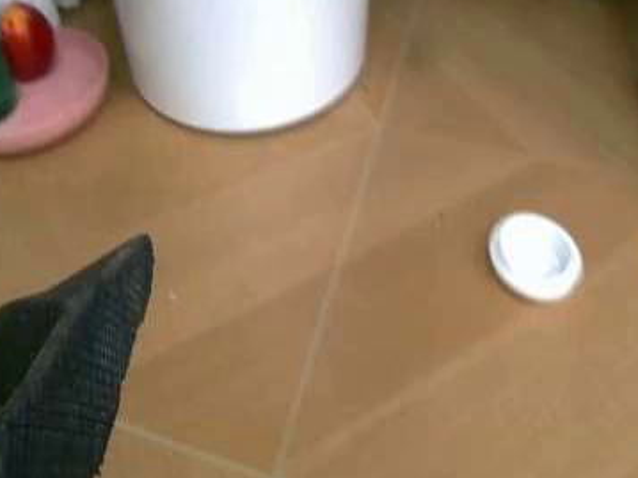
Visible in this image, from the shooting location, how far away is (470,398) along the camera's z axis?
1.725 feet

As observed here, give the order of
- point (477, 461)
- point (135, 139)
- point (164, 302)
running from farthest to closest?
point (135, 139) → point (164, 302) → point (477, 461)

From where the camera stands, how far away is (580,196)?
0.675 meters

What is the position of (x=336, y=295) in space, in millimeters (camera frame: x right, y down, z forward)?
(19, 45, 600)

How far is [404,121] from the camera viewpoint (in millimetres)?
764

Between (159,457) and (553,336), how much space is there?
385mm

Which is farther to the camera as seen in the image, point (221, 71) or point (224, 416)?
point (221, 71)

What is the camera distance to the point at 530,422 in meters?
0.510

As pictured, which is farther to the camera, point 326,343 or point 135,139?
point 135,139

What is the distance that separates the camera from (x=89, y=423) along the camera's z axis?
0.093 metres

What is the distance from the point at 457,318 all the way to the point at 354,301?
0.106 meters

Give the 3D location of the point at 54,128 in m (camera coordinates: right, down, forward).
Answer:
(-0.336, -0.105, 0.737)

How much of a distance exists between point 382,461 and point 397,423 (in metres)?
0.032

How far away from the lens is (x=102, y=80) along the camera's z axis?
78.4 centimetres

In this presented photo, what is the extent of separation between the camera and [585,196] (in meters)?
0.675

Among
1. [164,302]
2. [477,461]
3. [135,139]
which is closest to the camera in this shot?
[477,461]

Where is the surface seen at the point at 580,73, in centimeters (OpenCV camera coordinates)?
(38.2, -18.1, 82.1)

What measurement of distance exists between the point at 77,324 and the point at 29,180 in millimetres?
703

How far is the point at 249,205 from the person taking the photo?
26.79 inches

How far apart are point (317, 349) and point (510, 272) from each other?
0.695ft

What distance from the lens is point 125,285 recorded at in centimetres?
10.6

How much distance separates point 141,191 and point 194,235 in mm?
94
